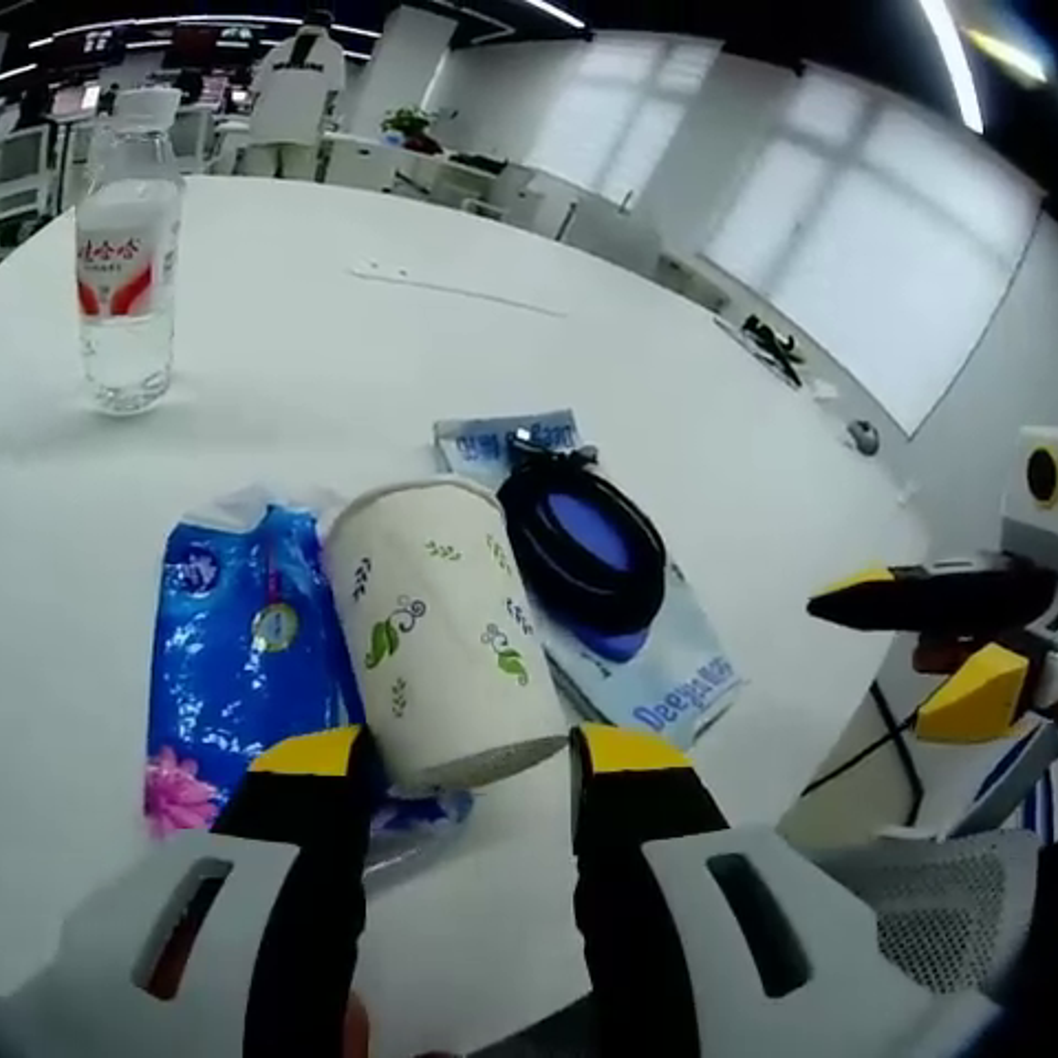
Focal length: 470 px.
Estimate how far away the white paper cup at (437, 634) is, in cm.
12.8
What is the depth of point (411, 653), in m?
0.111
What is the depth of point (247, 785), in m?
0.073
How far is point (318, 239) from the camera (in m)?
0.481
